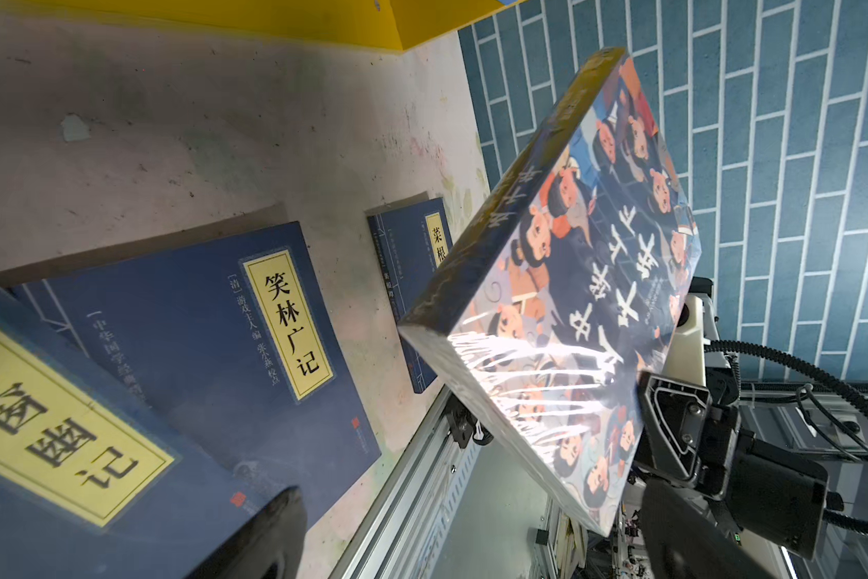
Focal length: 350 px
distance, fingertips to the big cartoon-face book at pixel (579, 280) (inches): 4.9
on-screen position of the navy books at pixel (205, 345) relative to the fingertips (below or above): above
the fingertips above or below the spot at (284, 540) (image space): above
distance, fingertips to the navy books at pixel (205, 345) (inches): 6.9
